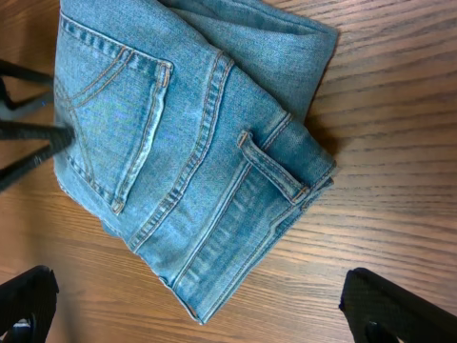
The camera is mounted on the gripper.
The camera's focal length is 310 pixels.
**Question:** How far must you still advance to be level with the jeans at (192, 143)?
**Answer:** ~5.0 inches

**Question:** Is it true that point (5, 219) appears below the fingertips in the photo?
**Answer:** no

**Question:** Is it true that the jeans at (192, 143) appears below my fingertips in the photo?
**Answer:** no

